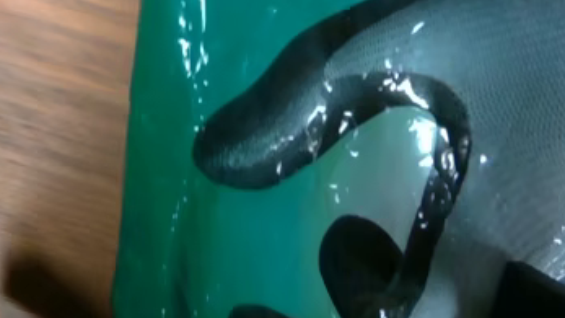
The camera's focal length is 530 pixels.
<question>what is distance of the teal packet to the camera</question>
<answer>~93 mm.</answer>
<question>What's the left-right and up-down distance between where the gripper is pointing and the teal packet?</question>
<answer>Right 37 mm, up 32 mm.</answer>
